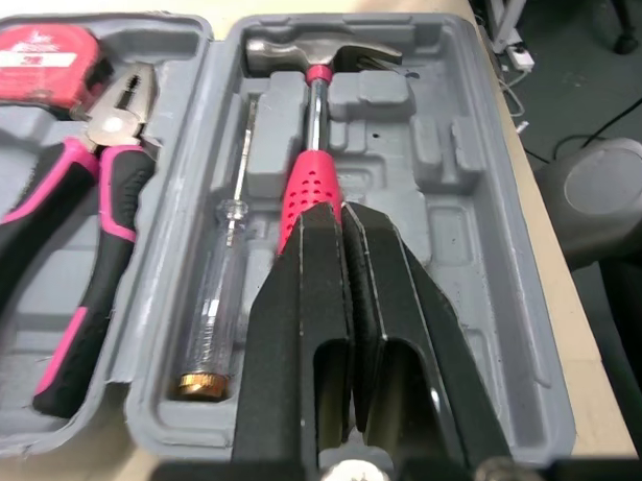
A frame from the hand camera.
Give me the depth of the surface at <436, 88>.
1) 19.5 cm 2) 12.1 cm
1)
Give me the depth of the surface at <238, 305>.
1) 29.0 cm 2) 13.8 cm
2)
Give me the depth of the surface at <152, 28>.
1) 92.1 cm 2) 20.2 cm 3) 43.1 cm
2)
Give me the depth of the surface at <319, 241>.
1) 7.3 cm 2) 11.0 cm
1)
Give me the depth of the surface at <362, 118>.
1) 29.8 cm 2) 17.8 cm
2)
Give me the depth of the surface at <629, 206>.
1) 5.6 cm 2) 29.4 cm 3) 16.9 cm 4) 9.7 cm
2)
